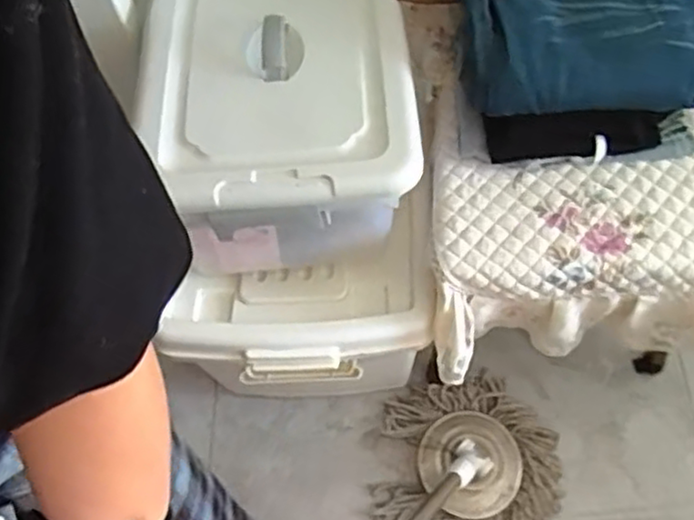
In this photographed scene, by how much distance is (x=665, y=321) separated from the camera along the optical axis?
3.011 feet

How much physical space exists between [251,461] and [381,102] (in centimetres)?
66.4

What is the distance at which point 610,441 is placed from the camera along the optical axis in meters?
1.138

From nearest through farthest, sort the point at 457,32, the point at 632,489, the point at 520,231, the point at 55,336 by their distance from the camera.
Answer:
the point at 55,336, the point at 520,231, the point at 457,32, the point at 632,489

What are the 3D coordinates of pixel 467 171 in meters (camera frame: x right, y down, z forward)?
(0.159, -0.116, 0.894)

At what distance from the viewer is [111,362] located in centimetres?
30.0

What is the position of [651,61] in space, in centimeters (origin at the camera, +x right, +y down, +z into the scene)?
(35.9, -23.4, 78.3)

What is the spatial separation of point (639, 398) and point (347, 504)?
0.514 m

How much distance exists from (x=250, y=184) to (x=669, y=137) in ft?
1.763

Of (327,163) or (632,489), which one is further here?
(632,489)

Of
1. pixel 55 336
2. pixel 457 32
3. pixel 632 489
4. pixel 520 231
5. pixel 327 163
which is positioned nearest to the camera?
pixel 55 336

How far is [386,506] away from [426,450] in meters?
0.104

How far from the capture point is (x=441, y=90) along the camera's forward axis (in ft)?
3.277

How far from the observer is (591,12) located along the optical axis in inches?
31.98

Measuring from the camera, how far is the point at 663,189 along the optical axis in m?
0.857

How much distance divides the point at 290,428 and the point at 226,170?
58.4 centimetres

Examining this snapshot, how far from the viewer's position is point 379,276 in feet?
3.140

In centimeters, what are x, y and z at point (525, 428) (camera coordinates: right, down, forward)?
(29.0, 27.0, 112.7)

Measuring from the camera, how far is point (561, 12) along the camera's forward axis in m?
0.809

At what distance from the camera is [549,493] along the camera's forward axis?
1090 millimetres

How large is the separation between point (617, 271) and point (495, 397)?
404mm

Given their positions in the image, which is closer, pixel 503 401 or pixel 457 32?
pixel 457 32

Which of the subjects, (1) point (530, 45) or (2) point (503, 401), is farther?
(2) point (503, 401)
